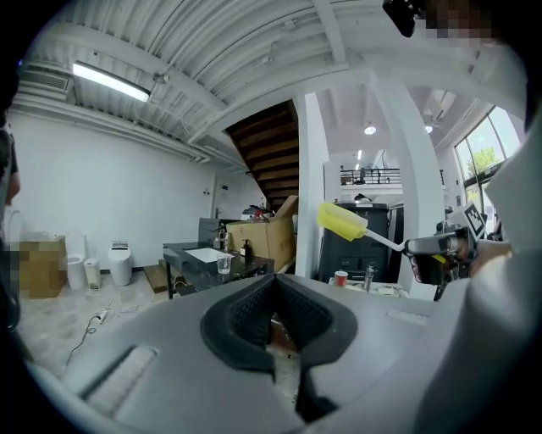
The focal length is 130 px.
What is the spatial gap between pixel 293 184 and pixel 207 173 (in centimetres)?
224.8

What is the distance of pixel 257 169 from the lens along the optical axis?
257.3 cm

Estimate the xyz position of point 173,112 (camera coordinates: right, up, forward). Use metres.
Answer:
(-1.683, 1.731, 1.489)

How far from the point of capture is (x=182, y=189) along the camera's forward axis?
8.303 ft

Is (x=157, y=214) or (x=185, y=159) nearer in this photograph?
(x=157, y=214)

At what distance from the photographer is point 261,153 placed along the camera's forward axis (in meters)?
2.249

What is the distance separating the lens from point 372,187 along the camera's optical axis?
13.929 ft

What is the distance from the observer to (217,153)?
8.539 ft

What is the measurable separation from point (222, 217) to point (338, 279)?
343.6 centimetres

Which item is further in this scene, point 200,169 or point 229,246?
point 200,169

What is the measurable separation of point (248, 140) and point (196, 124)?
1070mm

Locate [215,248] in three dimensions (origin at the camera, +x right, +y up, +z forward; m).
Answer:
(-0.570, -0.345, 1.195)

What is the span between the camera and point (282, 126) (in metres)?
1.792

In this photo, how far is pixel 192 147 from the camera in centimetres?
229.0

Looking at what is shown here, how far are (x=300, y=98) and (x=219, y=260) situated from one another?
1.814 metres

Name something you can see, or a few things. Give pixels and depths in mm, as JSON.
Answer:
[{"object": "cup", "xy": [223, 264], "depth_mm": 652}]

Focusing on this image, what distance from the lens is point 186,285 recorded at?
5.491 ft
